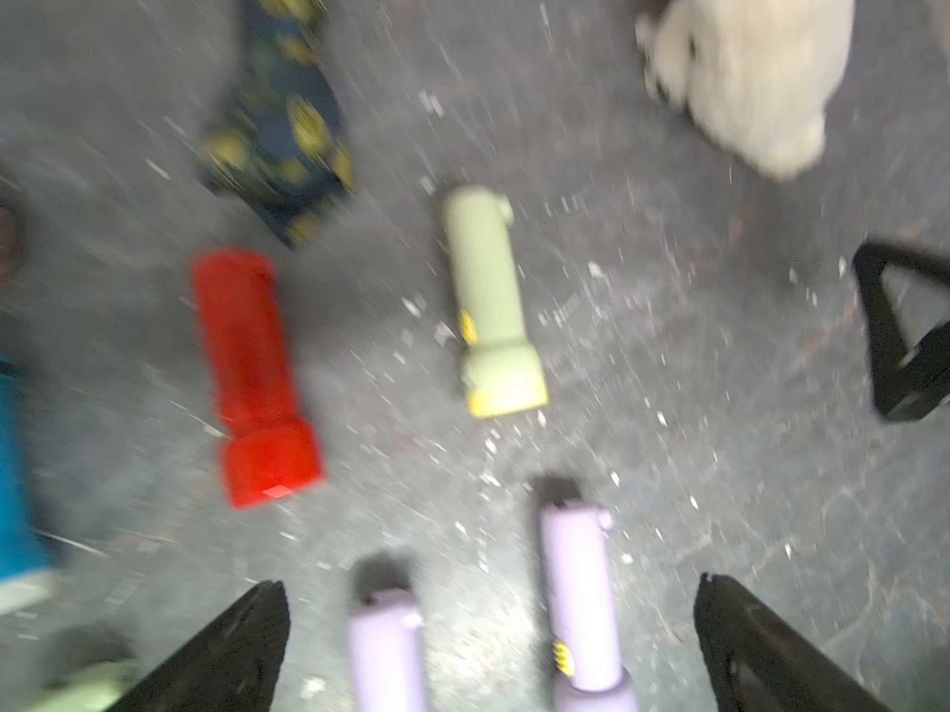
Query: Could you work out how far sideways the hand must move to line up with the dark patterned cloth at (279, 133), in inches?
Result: Left by 4.3 in.
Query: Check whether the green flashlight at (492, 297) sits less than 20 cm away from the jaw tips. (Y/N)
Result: Y.
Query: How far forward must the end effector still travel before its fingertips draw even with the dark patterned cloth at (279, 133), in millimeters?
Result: About 183 mm.
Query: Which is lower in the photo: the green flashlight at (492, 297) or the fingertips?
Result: The fingertips.
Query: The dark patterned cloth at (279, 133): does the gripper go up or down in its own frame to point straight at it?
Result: Up.
